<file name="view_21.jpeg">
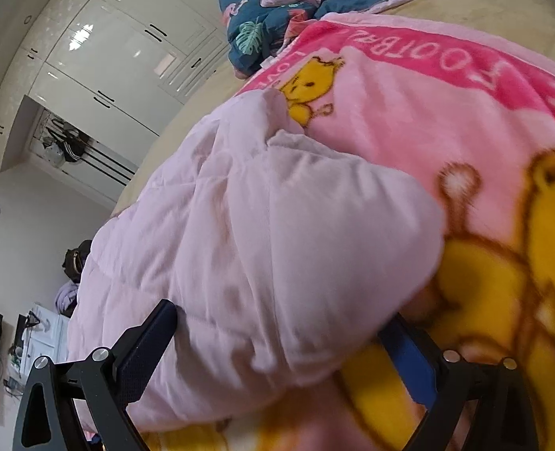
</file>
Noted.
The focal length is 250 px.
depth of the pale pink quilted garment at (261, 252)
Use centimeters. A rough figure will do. Approx. 9 cm
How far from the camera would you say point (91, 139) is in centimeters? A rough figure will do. Approx. 229 cm
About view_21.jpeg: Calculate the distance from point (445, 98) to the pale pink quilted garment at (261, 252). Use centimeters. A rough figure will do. Approx. 19 cm
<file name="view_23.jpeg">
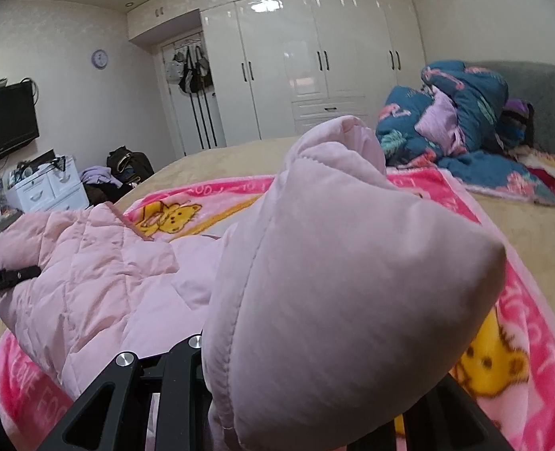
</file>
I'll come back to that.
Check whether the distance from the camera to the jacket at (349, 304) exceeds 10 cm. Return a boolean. False
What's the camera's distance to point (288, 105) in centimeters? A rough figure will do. Approx. 243 cm
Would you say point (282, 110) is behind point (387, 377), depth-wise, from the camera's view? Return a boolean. True
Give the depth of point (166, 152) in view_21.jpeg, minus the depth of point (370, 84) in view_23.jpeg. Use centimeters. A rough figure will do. -133 cm
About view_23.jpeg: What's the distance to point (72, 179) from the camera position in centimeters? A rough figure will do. Approx. 127 cm
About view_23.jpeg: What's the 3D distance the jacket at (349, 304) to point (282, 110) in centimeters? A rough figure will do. Approx. 272 cm
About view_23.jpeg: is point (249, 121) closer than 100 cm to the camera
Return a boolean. False
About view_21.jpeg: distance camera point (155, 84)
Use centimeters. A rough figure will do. Approx. 186 cm
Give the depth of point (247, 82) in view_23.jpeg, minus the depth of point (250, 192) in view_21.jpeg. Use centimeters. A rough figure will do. 222 cm
